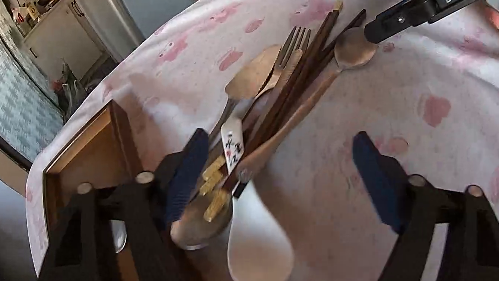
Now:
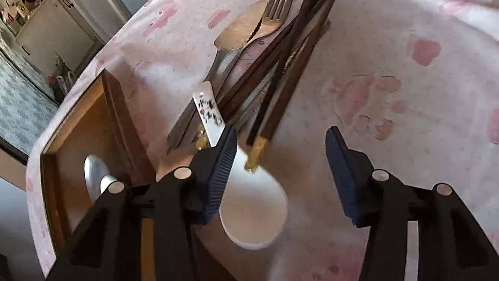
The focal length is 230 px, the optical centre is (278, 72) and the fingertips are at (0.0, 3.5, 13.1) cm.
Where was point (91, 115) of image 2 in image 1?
[97, 142]
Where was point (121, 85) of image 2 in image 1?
[129, 118]
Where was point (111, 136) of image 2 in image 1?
[117, 169]
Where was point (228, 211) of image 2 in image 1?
[235, 255]
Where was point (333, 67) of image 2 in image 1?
[344, 125]
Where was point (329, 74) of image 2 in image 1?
[339, 132]
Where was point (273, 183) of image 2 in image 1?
[280, 235]
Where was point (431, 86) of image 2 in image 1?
[438, 147]
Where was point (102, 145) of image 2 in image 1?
[107, 175]
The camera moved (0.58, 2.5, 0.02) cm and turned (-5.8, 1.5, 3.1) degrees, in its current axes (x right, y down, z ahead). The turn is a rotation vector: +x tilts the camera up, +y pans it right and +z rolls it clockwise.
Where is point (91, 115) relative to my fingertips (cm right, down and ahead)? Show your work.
In image 1: (97, 142)
Lens distortion: too large to triangulate
Depth: about 20.0 cm
Right of the camera: about -22.0 cm
Down from the camera: about 5.2 cm
Offset = (right, down, depth) - fingertips = (-22.0, 5.2, 20.0) - (0.0, 3.5, 13.1) = (-22.0, 1.7, 6.9) cm
Between the fingers? no
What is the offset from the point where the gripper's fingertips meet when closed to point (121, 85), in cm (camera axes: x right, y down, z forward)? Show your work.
In image 1: (129, 118)
Lens distortion: too large to triangulate
Depth: about 22.9 cm
Right of the camera: about -18.8 cm
Down from the camera: about 1.7 cm
Offset = (right, down, depth) - fingertips = (-18.8, 1.7, 22.9) - (0.0, 3.5, 13.1) = (-18.8, -1.8, 9.8) cm
Between the fingers? no
